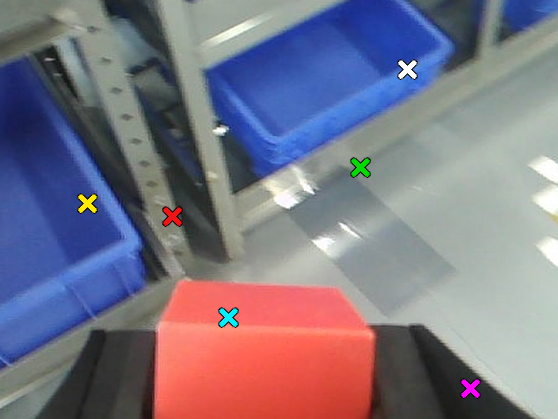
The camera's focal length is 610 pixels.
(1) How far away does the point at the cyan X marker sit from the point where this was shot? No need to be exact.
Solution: 10 cm
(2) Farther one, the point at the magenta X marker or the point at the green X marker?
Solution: the point at the green X marker
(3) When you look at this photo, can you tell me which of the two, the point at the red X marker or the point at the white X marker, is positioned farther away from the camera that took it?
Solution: the point at the white X marker
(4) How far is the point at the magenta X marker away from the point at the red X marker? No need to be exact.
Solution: 99 cm
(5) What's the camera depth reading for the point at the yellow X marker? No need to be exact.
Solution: 115 cm
